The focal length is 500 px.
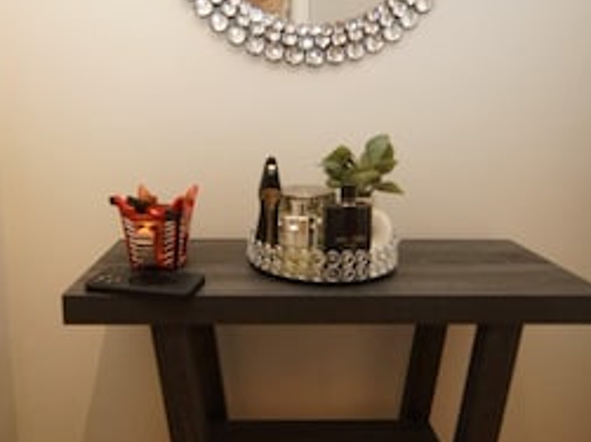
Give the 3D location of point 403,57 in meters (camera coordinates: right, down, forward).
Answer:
(0.21, -0.34, 1.03)

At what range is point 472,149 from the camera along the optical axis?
109 cm

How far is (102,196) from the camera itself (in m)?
1.05

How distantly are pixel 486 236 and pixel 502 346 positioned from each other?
360 millimetres

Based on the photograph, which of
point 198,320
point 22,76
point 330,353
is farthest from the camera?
point 330,353

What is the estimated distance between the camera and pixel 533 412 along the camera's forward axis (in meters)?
1.26

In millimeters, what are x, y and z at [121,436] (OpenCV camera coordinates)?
(-413, 489, 1181)

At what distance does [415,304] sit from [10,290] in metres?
0.86

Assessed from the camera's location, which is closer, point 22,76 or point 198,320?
point 198,320

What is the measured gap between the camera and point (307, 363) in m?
1.17

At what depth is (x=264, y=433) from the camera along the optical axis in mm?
1087

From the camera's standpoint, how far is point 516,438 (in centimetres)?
127

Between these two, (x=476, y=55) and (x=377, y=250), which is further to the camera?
(x=476, y=55)

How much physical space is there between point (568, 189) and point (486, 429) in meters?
0.56

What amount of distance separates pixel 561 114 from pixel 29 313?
1.23m

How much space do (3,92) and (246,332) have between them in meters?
0.73

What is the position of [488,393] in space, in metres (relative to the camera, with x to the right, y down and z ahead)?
(0.30, 0.27, 0.85)

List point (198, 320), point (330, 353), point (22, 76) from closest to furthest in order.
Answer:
point (198, 320)
point (22, 76)
point (330, 353)

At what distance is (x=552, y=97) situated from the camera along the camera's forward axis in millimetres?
1081

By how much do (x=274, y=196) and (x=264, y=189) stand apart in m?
0.02

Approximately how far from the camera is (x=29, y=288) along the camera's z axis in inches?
42.6

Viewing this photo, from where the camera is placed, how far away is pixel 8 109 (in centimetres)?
99

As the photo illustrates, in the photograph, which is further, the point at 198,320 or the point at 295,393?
the point at 295,393
